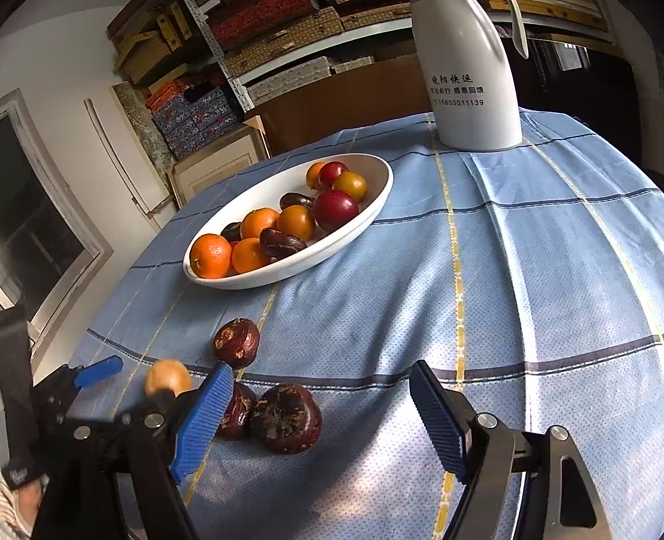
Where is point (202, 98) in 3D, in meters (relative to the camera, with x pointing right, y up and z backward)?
(-0.668, 0.925, -1.152)

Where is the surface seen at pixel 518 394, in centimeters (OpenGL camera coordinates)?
(9.8, -6.2, -11.0)

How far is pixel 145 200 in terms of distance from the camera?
1252 mm

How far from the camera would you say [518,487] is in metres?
0.07

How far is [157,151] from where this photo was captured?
4.261ft

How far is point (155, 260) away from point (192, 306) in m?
0.25

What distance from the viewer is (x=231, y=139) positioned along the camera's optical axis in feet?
3.82

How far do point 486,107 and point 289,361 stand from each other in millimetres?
378

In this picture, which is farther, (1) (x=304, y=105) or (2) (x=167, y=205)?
(2) (x=167, y=205)

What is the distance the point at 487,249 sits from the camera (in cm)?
19.3

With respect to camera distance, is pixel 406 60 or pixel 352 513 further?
pixel 406 60

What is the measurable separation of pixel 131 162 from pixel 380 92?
1.30 m

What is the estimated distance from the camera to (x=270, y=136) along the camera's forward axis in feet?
3.84

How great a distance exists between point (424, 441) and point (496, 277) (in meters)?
0.12

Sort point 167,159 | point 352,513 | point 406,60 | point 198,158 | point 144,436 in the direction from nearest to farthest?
point 144,436 < point 352,513 < point 406,60 < point 198,158 < point 167,159

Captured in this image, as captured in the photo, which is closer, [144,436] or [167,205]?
[144,436]

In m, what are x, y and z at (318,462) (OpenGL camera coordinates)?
(-0.006, -0.102, -0.122)

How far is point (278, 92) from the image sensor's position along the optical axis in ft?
3.53

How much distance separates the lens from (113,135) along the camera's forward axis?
100.8 cm

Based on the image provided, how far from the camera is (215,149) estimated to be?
47.48 inches

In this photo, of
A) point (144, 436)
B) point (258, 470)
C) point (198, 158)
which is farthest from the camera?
point (198, 158)

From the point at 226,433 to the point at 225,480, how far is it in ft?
0.11

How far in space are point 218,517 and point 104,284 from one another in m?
1.36
